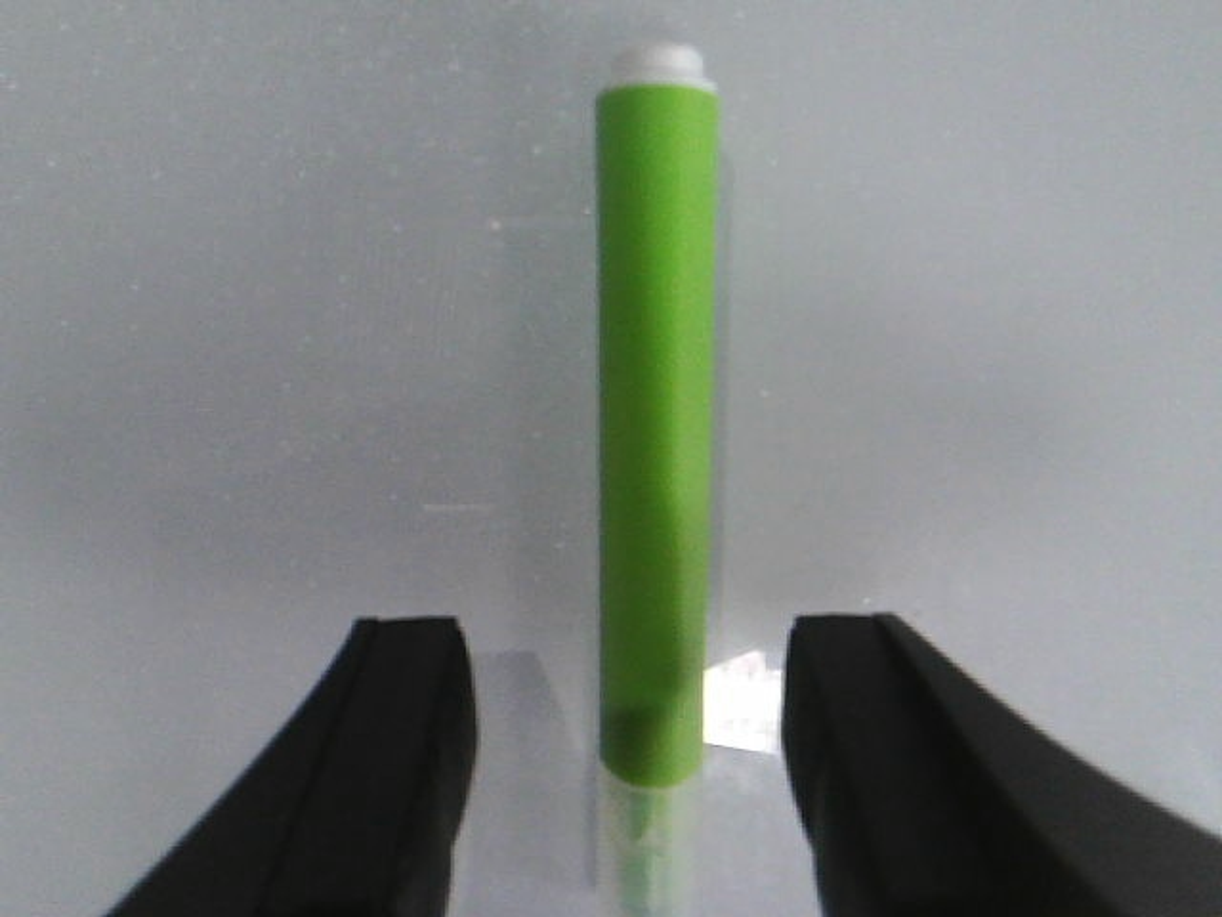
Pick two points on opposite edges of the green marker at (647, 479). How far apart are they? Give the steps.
Real size ≈ 1.4 cm
Edge pixels: (600, 479), (709, 479)
Size in pixels = 709 - 600 = 109 px
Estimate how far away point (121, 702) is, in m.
0.14
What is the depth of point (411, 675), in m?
0.10
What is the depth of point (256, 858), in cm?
7.2
